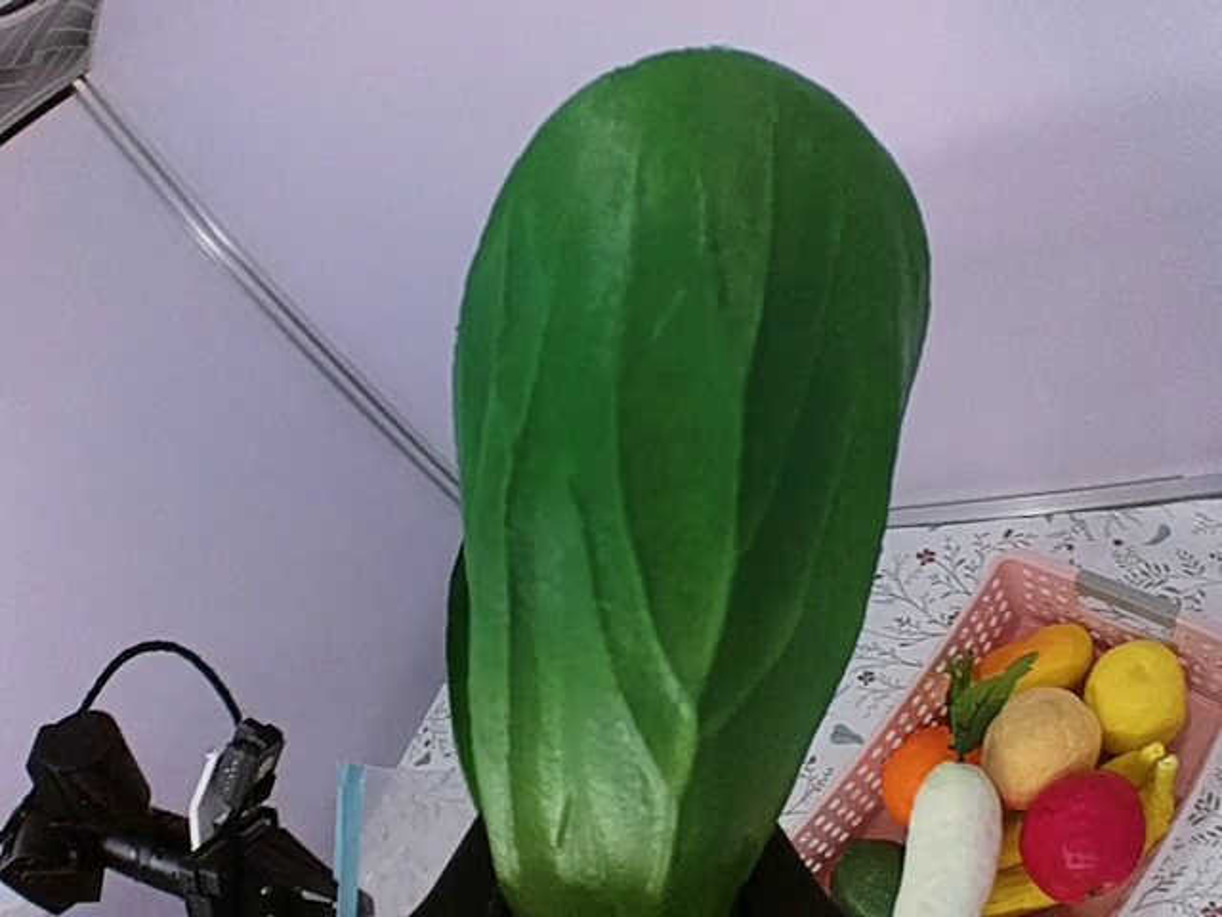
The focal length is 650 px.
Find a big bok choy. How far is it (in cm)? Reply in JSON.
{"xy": [688, 497], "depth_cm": 5.6}
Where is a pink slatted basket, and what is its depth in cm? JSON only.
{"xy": [993, 612], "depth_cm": 41.6}
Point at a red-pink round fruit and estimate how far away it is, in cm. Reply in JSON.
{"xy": [1083, 833], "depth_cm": 24.1}
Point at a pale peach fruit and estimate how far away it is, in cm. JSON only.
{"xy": [1041, 742], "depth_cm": 29.7}
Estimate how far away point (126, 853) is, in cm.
28.1
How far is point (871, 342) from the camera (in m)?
0.07
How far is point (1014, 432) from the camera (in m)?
0.48
